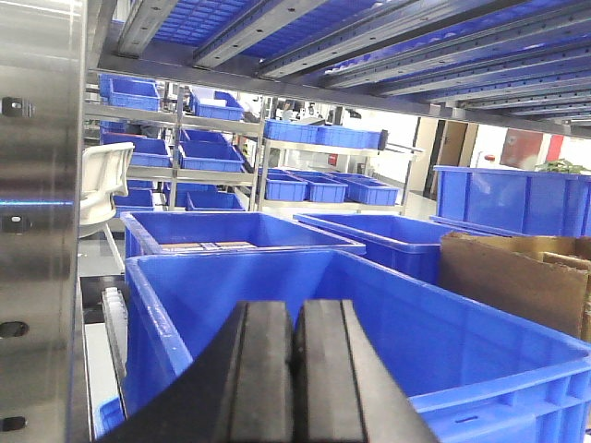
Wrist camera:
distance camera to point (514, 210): 117.9 cm
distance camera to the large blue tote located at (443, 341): 49.3 cm
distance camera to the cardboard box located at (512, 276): 65.6 cm
